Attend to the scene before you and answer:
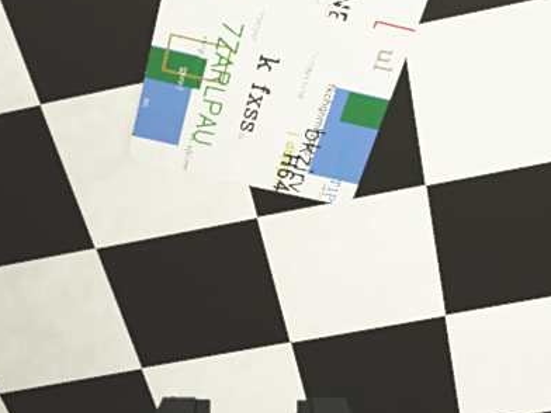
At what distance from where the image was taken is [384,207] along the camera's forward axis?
0.245m

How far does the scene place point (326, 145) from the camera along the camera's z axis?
9.21 inches

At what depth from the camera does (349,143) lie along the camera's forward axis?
23.4 cm

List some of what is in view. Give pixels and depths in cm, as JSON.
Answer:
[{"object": "card", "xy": [287, 33], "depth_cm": 21.8}]

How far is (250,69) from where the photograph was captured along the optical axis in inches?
8.77

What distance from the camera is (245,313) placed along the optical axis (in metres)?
0.262

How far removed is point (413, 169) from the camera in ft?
0.785

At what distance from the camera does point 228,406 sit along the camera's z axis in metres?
0.280

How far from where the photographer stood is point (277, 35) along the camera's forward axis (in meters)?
0.219
